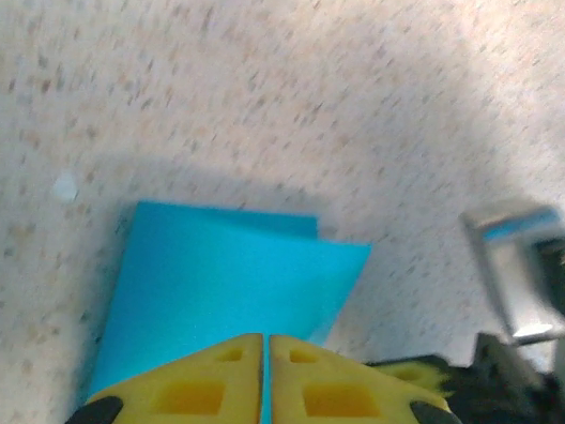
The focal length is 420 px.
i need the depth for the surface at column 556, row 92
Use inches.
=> Close to 13.4 in.
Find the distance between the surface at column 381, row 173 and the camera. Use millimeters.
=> The surface at column 381, row 173 sits about 213 mm away.
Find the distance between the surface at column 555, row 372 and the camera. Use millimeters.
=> 155 mm.
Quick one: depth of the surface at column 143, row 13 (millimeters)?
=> The camera is 143 mm from the surface at column 143, row 13.
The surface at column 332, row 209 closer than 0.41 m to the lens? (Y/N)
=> Y.
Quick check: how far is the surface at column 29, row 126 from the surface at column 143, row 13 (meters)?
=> That's roughly 0.057 m.
